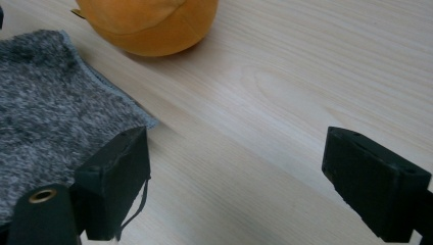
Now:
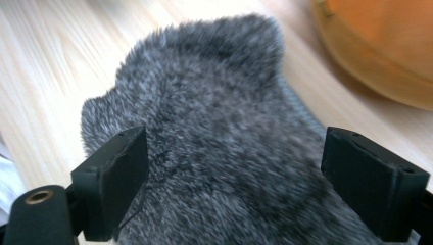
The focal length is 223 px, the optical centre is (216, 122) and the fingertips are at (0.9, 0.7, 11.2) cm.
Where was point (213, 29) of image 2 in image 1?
[12, 42]
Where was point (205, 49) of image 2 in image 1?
[12, 56]
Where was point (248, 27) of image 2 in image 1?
[38, 36]
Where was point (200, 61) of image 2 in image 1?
[9, 65]
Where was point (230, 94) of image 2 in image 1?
[39, 81]
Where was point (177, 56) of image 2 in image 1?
out of view
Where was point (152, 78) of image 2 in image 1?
out of view
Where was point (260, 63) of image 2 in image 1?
[57, 57]
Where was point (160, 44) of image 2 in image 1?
out of view
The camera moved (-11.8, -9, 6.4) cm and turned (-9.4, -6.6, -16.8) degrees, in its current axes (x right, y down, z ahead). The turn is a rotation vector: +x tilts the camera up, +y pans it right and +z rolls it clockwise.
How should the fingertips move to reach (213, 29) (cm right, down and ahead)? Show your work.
Match in image 1: (12, 42)
Lens distortion: small
Without the rotation = (12, 42) rotated by (9.4, 6.6, 16.8) degrees = (74, -46)
Parallax in x = 74 - 213 = -139 px
Pixels from centre = 74 - 216 = -142 px
Depth = (focal length * move right - pixels from centre * move ahead) / parallax = (223 * (-11.8) - (-142) * 6.4) / (-139) = (-2631.4 - (-908.8)) / (-139) = -1722.6 / (-139) = 12.4 cm
Right of the camera = (x - centre x) * depth / focal length = (213 - 216) * 12.4 / 223 = -0.2 cm
Down from the camera = (y - centre y) * depth / focal length = (29 - 122) * 12.4 / 223 = -5.2 cm
Offset = (right, down, depth) - fingertips = (-0.2, -5.2, 12.4) - (0.9, 0.7, 11.2) = (-1.1, -5.9, 1.2) cm
Between the fingers? no
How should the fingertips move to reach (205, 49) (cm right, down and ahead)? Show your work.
Match in image 1: (12, 56)
Lens distortion: small
Without the rotation = (12, 56) rotated by (9.4, 6.6, 16.8) degrees = (72, -31)
Parallax in x = 72 - 205 = -133 px
Pixels from centre = 72 - 216 = -144 px
Depth = (focal length * move right - pixels from centre * move ahead) / parallax = (223 * (-11.8) - (-144) * 6.4) / (-133) = (-2631.4 - (-921.6)) / (-133) = -1709.8 / (-133) = 12.9 cm
Right of the camera = (x - centre x) * depth / focal length = (205 - 216) * 12.9 / 223 = -0.6 cm
Down from the camera = (y - centre y) * depth / focal length = (49 - 122) * 12.9 / 223 = -4.2 cm
Offset = (right, down, depth) - fingertips = (-0.6, -4.2, 12.9) - (0.9, 0.7, 11.2) = (-1.5, -4.9, 1.7) cm
Between the fingers? no
